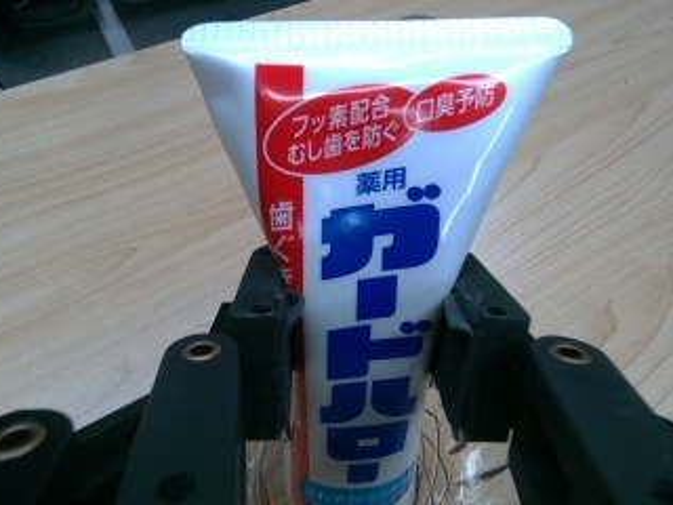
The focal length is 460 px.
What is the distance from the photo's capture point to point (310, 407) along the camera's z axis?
0.298 feet

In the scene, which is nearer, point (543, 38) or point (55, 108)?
point (543, 38)

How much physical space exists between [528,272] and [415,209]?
0.655 ft

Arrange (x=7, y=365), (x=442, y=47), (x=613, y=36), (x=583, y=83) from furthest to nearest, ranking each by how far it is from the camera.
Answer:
(x=613, y=36)
(x=583, y=83)
(x=7, y=365)
(x=442, y=47)

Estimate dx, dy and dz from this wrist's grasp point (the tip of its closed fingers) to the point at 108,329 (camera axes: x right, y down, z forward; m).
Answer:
(-0.116, 0.031, 0.103)

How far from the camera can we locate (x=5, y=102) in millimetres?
296

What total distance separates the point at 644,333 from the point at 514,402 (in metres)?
0.202

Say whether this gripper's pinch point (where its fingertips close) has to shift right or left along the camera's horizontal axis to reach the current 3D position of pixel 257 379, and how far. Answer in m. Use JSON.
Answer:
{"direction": "left", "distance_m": 0.018}

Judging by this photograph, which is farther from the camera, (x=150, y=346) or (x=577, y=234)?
(x=577, y=234)

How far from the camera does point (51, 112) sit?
29.4 cm

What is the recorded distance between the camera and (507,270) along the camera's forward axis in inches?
9.90

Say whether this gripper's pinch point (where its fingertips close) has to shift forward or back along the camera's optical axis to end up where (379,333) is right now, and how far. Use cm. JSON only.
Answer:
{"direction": "back", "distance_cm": 2.8}

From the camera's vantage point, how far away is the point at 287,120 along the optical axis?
0.223ft

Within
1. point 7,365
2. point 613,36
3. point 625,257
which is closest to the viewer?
point 7,365

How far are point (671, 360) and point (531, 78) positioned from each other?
0.223 metres

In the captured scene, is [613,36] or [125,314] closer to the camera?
[125,314]

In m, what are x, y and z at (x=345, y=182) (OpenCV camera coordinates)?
(0.001, -0.011, 0.072)

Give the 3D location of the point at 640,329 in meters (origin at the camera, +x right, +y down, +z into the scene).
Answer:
(0.153, 0.039, 0.238)

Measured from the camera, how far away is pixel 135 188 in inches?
10.39

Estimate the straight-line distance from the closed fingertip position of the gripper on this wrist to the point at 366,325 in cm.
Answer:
3.0

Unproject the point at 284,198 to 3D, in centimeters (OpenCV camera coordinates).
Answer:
(-0.8, -0.9, 7.4)

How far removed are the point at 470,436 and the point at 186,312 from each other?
17.3 centimetres

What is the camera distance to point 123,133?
0.287 meters

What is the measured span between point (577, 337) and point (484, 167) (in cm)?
19.3

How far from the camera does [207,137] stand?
291 mm

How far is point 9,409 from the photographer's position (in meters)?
0.192

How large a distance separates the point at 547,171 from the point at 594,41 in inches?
6.68
